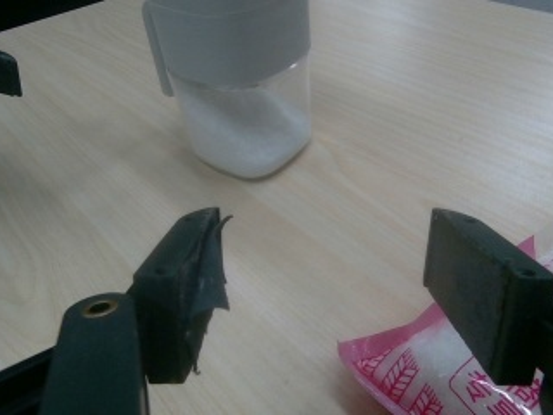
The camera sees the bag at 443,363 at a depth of 13 centimeters.
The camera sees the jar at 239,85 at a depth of 20 centimeters.
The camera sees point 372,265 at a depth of 19 centimeters.
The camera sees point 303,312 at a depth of 18 centimeters.
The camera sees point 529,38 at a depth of 36 centimeters.
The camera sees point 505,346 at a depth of 7 centimeters.
